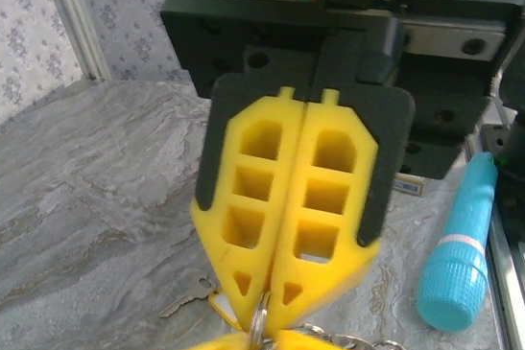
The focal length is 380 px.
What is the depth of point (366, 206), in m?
0.093
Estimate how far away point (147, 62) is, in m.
0.805
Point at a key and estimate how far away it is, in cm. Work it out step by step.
Pixel: (202, 287)
Edge pixels: (165, 318), (208, 280)
Size in pixels = sqrt((208 - 165)**2 + (318 - 280)**2) = 57 px
Actual size ~ 4.9 cm
Depth = focal length * actual size / size in pixels = 380 * 4.9 / 57 = 32.7 cm
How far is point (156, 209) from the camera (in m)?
0.420
